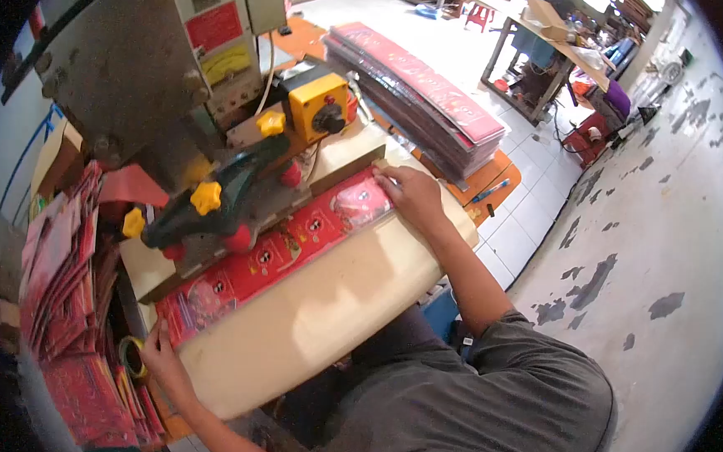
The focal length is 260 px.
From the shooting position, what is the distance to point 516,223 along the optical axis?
1451 millimetres

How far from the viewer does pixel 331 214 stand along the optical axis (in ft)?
1.51

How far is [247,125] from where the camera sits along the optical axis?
1.104 feet

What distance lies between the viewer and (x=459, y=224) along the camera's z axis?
47.4cm

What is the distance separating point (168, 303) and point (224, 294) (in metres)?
0.14

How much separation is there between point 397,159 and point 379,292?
26.6 centimetres

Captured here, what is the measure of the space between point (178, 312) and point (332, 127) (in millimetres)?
430

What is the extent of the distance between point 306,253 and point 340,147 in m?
0.24

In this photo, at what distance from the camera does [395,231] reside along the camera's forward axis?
1.518 ft

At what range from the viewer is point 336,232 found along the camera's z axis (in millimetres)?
447

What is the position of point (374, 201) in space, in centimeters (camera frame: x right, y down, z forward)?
(2.4, -4.6, 47.7)

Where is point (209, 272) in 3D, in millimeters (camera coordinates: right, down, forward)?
(-282, 86, 407)

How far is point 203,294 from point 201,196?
0.25 meters

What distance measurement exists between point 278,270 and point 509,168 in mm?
573

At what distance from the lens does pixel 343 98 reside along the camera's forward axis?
304 mm

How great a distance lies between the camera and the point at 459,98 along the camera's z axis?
0.46 m

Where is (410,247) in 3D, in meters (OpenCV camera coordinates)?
(0.089, 0.038, 0.455)

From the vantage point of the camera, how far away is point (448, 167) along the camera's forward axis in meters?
0.53
